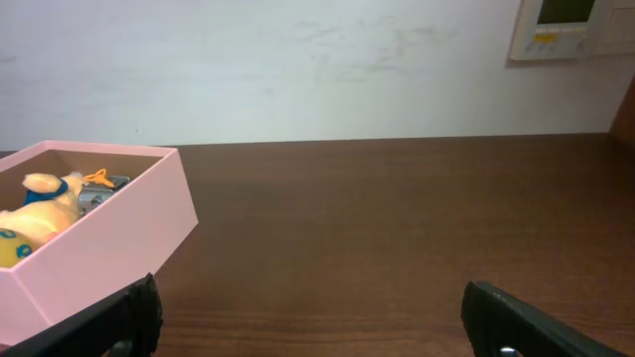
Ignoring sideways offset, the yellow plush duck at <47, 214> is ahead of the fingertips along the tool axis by 21.1 cm.
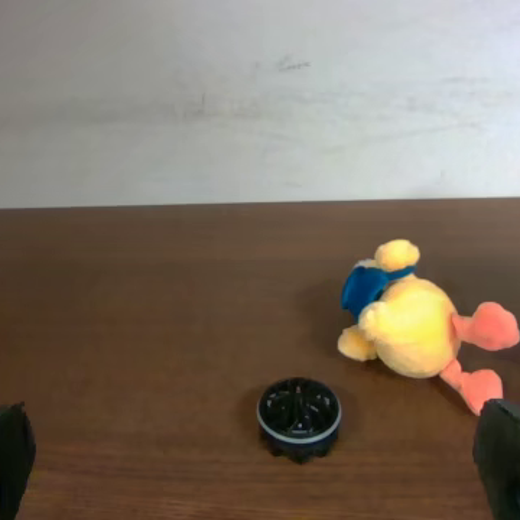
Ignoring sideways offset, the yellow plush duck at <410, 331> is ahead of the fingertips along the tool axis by 18.3 cm.
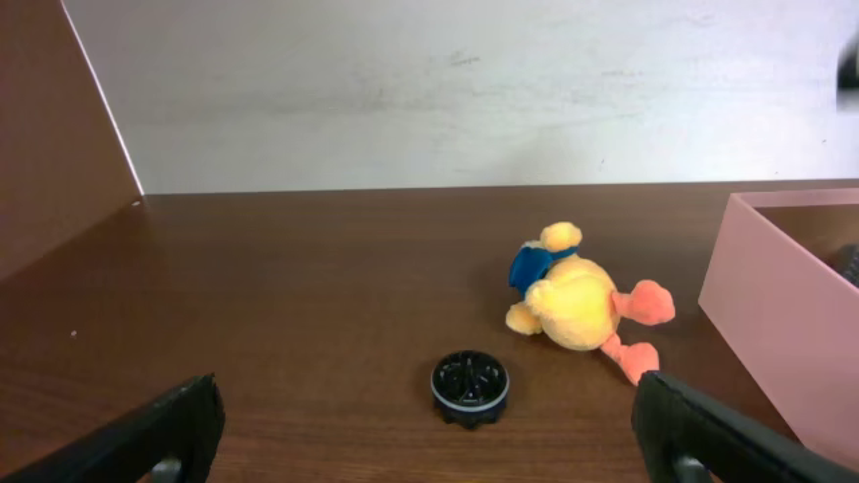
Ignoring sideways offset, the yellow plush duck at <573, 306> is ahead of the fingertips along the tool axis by 18.3 cm.
